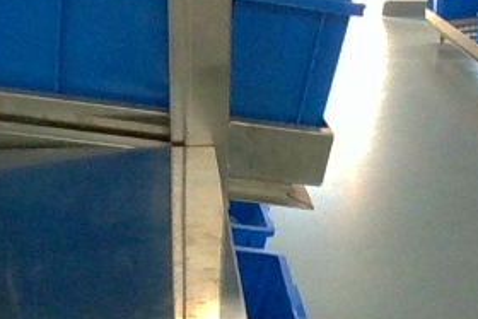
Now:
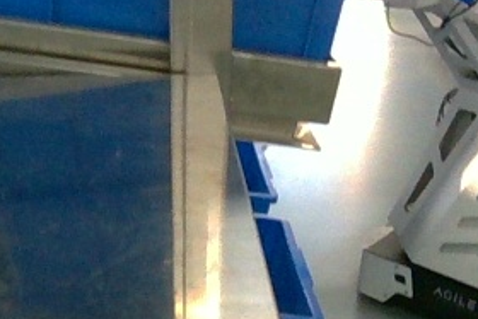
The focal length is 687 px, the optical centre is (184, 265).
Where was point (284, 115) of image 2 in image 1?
[278, 177]
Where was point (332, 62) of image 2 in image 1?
[324, 128]
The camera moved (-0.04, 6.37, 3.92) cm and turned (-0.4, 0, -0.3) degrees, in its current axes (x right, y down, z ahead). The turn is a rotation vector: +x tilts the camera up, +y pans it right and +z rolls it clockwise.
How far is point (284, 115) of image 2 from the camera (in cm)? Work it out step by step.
Same point in image 1: (278, 177)
Lens distortion: small
Without the rotation = (278, 177) rotated by (0.4, 0, 0.3) degrees = (279, 173)
Disparity in y = 173 - 115 = 58 px
Pixels from centre = 173 - 265 = -92 px
Depth = (focal length × move down - pixels from centre × move ahead) / disparity = (687 × 6.37 - (-92) × 3.92) / 58 = (4376.19 - (-360.64)) / 58 = 4736.83 / 58 = 81.7 cm
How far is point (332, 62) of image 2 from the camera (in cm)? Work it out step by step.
Same point in image 1: (324, 128)
Lens distortion: small
Without the rotation = (324, 128) rotated by (0.4, 0, 0.3) degrees = (325, 124)
Disparity in y = 124 - 62 = 62 px
Pixels from centre = 124 - 265 = -141 px
Depth = (focal length × move down - pixels from centre × move ahead) / disparity = (687 × 6.37 - (-141) × 3.92) / 62 = (4376.19 - (-552.72)) / 62 = 4928.91 / 62 = 79.5 cm
